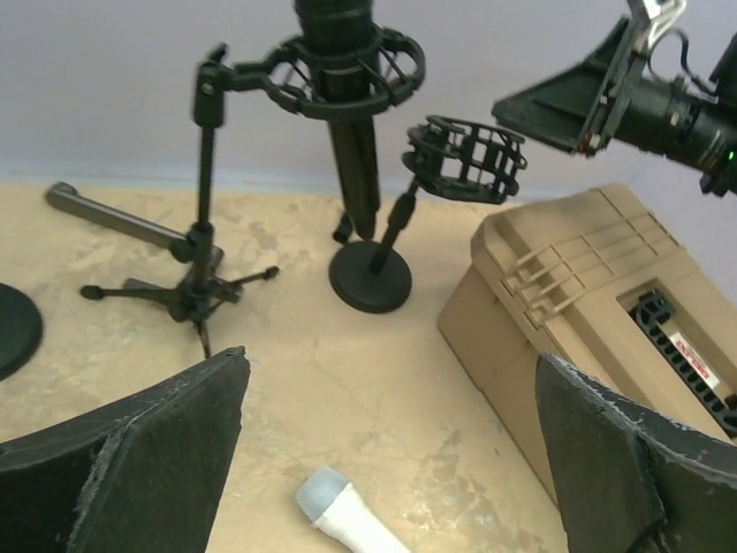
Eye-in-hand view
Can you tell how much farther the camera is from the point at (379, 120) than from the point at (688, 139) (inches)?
From the viewpoint, the point at (379, 120) is farther than the point at (688, 139) by approximately 11.4 inches.
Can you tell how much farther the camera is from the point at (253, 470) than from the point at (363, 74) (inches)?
From the viewpoint, the point at (253, 470) is farther than the point at (363, 74) by approximately 6.9 inches.
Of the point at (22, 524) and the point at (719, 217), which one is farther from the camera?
Between the point at (719, 217) and the point at (22, 524), the greater distance from the camera belongs to the point at (719, 217).
